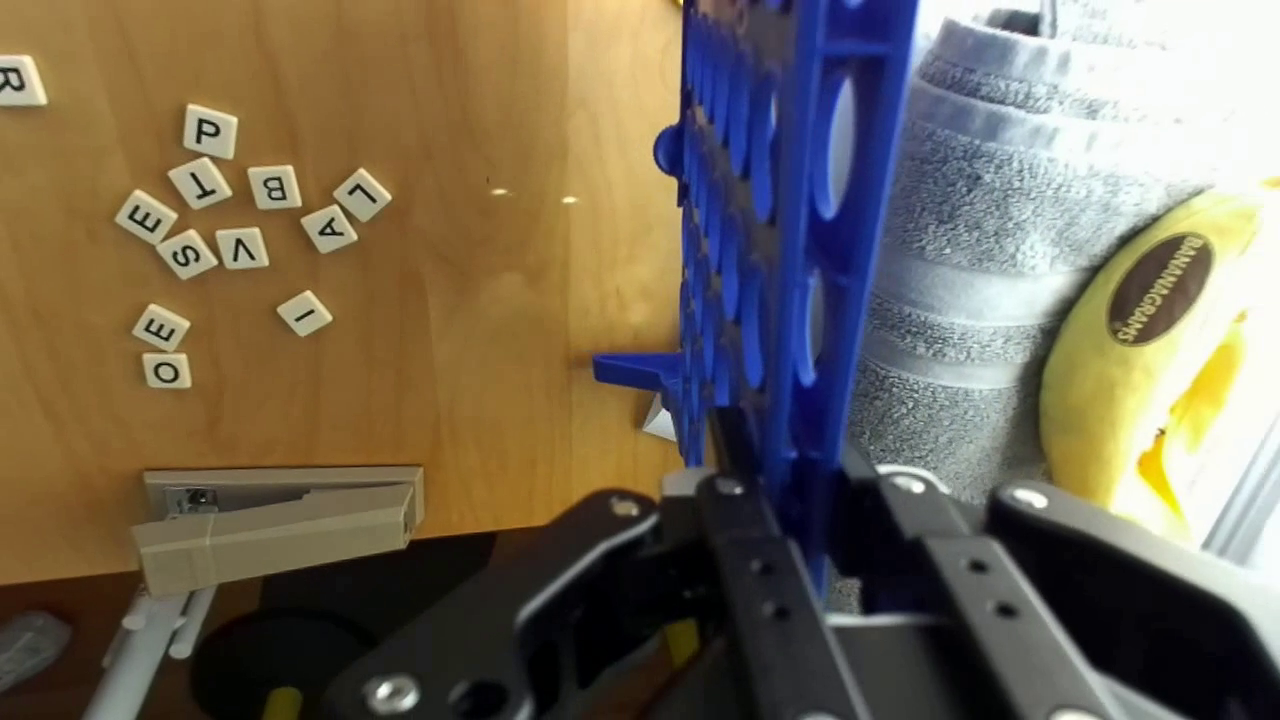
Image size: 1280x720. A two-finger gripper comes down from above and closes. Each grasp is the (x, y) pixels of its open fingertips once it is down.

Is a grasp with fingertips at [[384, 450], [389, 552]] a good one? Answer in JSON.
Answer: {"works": false, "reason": "off_balance"}

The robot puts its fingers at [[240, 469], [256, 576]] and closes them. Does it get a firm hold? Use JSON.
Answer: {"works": true}

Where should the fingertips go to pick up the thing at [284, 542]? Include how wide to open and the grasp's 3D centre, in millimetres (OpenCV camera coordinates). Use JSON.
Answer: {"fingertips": [[281, 458], [313, 570]], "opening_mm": 78, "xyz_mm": [-188, 82, 395]}

